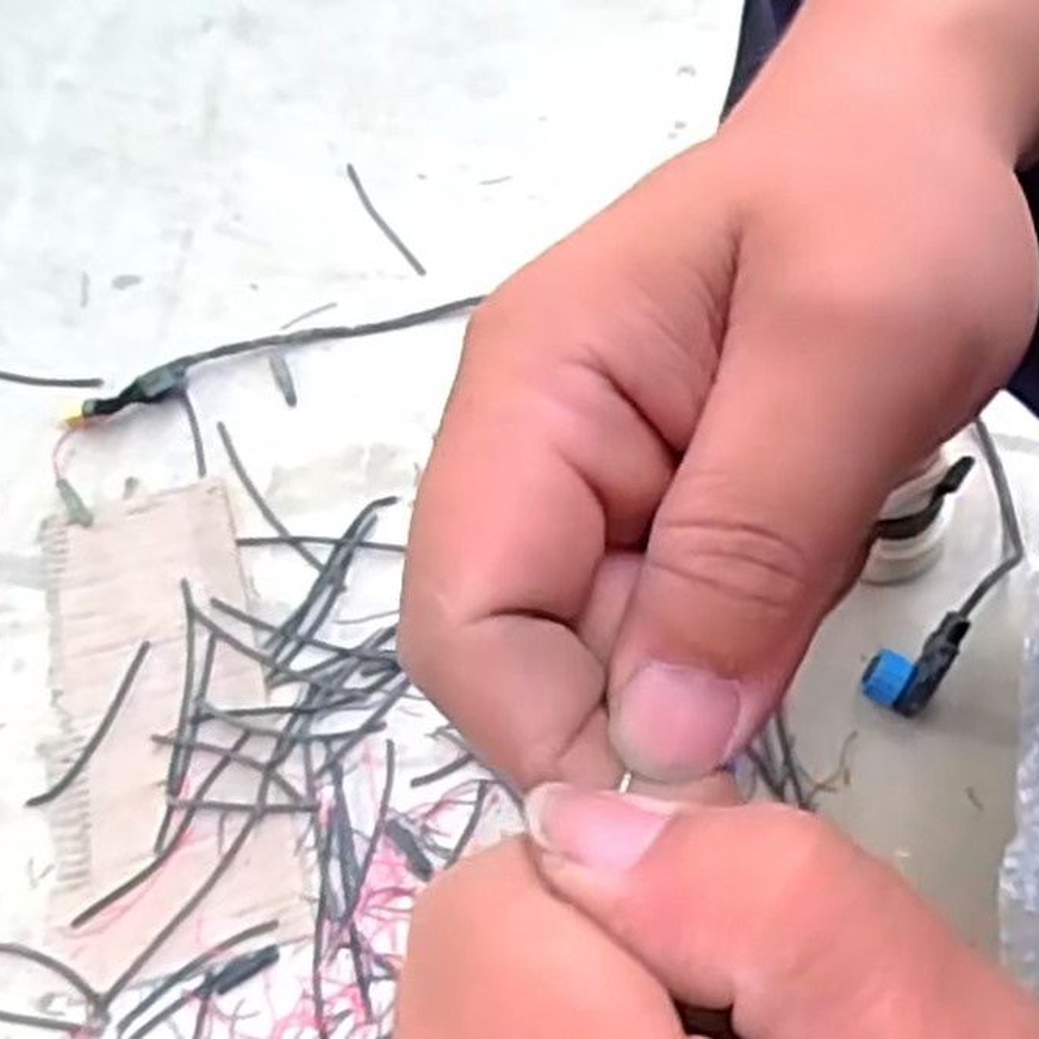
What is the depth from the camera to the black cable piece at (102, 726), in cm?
71.8
